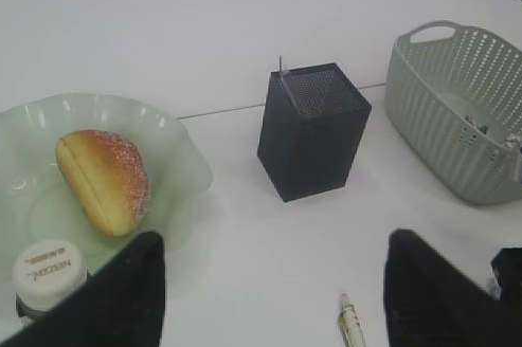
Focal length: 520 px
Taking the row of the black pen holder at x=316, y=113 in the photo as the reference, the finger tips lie below it.
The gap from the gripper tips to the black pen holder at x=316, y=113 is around 33.2 cm.
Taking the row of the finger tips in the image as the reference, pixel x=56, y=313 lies below it.
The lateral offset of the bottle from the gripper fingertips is 10.6 cm left.
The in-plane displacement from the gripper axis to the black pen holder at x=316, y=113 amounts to 3.8 cm right and 7.5 cm down.
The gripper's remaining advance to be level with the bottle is 10.7 cm.
